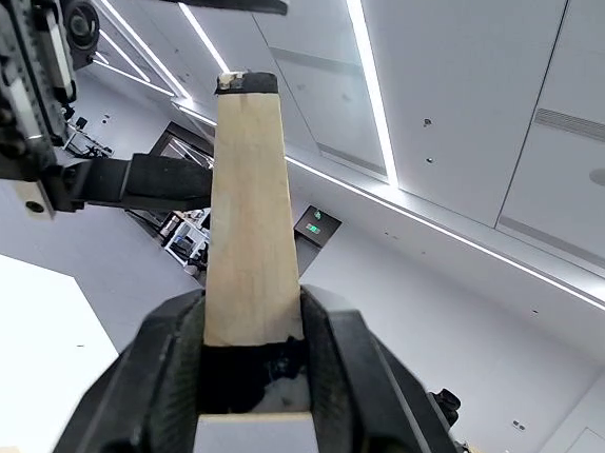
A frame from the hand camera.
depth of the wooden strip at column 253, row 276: 10 centimetres
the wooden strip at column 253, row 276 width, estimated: 3 centimetres
